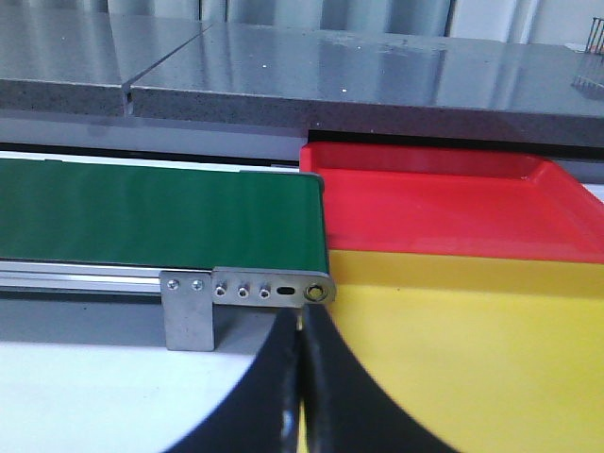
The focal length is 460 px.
- Estimate depth: point (x=439, y=225).
- 19.7 in
- Work out how far point (x=179, y=381) is from point (x=540, y=241).
- 15.0 in
- hey which is further back, point (x=166, y=162) or point (x=272, y=226)
- Point (x=166, y=162)
- I need to know: is point (x=179, y=381) over 6 in from the camera? Yes or no?
- Yes
- I want to know how far point (x=272, y=226) is from point (x=544, y=326).
- 9.0 in
- What is the distance between the camera and point (x=544, y=326)?
- 14.6 in
- I want to know how far point (x=540, y=241) is from the camera.
- 19.0 in
- please estimate depth for point (x=117, y=145)
- 24.2 in
